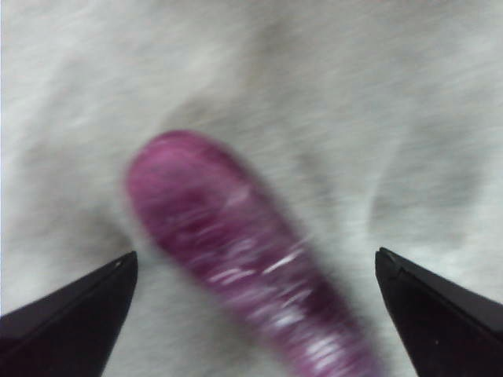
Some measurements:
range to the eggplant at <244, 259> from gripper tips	2.5 cm.
